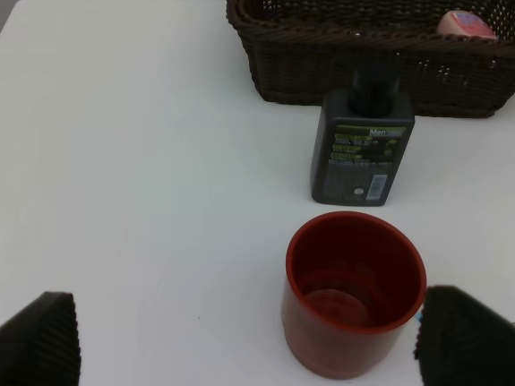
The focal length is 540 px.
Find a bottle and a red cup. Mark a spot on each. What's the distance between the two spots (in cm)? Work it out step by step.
Bottle: at (366, 119), depth ~ 39.8 cm
Red cup: at (355, 287), depth ~ 40.5 cm
Difference in the image plane ~ 12.4 cm
Depth difference = 40.5 - 39.8 = 0.7 cm
Straight-line distance = sqrt(difference in the image plane**2 + depth difference**2) = sqrt(12.4**2 + 0.7**2) = 12.4 cm
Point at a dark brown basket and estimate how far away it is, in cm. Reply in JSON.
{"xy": [304, 13], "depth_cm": 63.6}
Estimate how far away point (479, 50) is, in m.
0.454
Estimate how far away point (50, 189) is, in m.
0.481
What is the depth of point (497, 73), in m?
0.482
